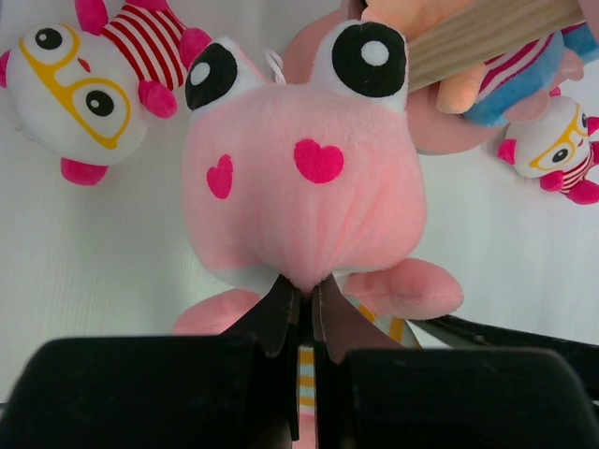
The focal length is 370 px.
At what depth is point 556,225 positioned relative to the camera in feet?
2.076

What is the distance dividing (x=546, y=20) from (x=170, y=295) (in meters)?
0.399

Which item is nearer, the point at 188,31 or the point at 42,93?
the point at 42,93

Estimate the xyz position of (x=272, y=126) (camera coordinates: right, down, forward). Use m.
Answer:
(-0.010, -0.031, 0.115)

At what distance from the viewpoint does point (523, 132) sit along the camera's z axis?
1.731 feet

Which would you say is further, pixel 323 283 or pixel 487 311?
pixel 487 311

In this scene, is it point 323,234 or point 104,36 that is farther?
point 104,36

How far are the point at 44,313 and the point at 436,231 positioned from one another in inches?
19.59

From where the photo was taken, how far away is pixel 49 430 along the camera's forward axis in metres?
0.029

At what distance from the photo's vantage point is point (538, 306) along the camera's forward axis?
632 millimetres

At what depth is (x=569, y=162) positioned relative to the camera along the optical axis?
0.531m

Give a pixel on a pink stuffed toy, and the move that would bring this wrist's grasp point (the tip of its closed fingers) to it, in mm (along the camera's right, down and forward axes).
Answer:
(299, 179), offset (-2, -33, -38)

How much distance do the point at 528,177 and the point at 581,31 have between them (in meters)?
0.326

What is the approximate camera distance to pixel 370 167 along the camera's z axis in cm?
11.7

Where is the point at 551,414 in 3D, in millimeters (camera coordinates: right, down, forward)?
(20, 15, 29)

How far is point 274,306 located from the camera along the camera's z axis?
9.6 centimetres

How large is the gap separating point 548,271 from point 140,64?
69.2 cm

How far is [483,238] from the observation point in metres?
0.572
